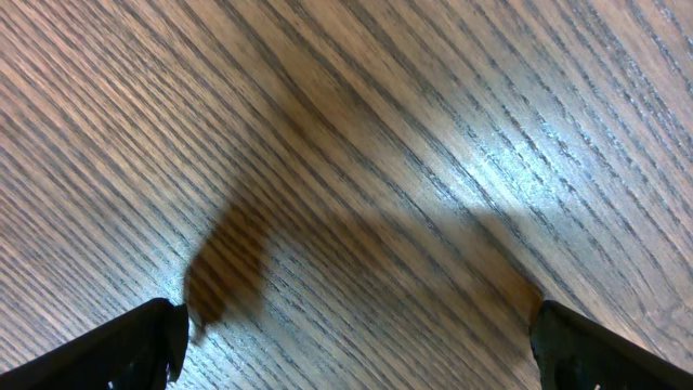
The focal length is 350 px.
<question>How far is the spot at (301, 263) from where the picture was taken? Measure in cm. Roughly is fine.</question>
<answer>Depth: 10 centimeters.</answer>
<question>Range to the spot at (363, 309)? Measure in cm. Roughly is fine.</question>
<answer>10 centimeters from the camera.</answer>
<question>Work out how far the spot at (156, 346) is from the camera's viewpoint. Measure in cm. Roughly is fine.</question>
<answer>About 9 centimeters.</answer>
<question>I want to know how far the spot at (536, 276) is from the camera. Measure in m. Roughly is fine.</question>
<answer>Somewhere near 0.09 meters.</answer>
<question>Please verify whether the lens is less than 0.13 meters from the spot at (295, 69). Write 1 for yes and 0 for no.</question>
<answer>1</answer>
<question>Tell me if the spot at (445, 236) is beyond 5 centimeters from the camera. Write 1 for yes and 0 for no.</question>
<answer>1</answer>
